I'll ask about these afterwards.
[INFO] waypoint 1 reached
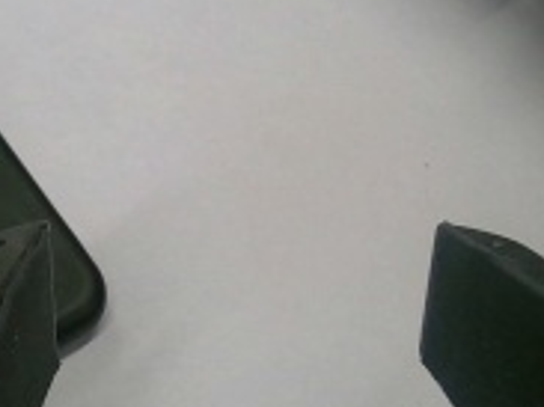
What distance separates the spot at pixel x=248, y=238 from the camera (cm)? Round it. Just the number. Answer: 20
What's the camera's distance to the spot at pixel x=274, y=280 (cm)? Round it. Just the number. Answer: 20
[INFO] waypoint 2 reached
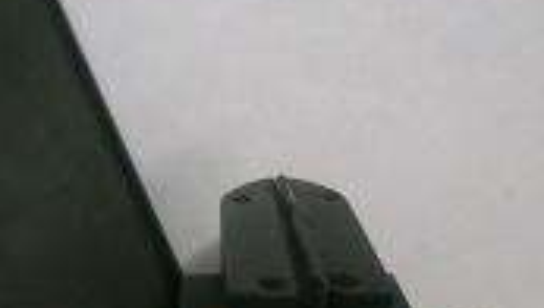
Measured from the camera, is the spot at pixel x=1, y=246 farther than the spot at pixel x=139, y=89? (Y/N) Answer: N
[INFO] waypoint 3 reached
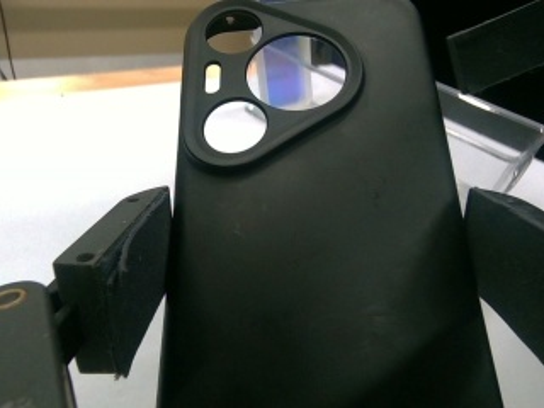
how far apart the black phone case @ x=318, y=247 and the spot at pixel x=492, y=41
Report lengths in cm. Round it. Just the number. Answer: 12
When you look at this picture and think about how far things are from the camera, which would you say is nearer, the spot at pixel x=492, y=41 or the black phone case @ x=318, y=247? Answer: black phone case @ x=318, y=247
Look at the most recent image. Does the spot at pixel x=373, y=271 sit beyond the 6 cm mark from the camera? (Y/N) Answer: Y
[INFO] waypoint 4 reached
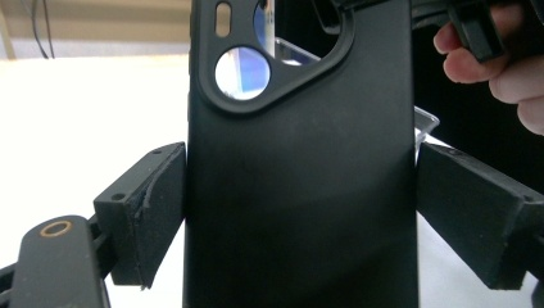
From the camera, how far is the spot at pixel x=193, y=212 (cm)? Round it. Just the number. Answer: 8
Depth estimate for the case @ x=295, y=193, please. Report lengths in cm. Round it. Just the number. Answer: 8
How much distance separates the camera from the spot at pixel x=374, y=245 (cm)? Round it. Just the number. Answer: 8
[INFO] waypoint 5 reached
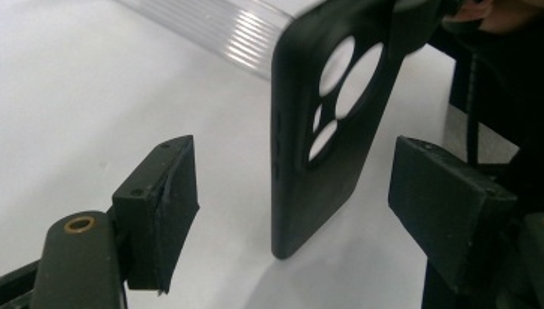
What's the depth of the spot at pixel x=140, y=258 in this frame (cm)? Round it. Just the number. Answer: 7
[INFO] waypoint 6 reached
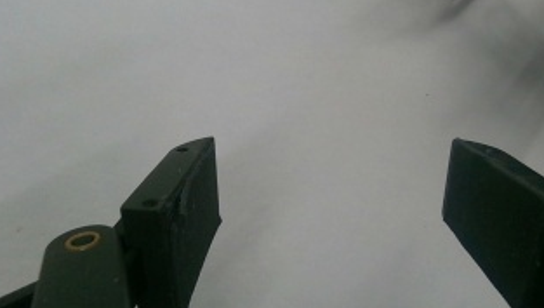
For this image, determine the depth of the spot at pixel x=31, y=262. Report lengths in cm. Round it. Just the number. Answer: 13
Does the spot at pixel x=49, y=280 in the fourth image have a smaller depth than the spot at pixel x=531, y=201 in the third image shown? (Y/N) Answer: Y
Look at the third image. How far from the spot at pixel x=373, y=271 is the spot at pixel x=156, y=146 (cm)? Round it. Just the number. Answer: 26
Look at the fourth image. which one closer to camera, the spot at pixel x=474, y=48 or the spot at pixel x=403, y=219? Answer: spot at pixel x=403, y=219
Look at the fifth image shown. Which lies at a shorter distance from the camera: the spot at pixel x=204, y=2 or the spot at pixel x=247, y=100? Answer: spot at pixel x=247, y=100
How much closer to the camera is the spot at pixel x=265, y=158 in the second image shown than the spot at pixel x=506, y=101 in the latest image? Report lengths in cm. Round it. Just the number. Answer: 15
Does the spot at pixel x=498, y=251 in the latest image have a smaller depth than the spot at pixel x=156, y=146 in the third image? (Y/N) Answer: Y
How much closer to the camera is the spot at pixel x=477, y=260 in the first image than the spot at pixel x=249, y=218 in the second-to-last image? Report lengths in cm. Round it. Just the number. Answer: 14
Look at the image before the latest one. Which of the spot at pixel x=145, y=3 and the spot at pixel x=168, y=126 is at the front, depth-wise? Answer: spot at pixel x=168, y=126
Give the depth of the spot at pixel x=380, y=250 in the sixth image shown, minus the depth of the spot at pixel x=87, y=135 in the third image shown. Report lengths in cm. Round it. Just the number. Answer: -13
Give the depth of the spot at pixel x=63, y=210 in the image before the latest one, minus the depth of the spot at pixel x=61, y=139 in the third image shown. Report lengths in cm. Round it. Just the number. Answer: -9
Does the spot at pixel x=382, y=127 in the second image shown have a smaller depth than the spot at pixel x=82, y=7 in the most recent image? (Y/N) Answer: Y
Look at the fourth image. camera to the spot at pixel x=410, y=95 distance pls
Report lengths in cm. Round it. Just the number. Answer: 9
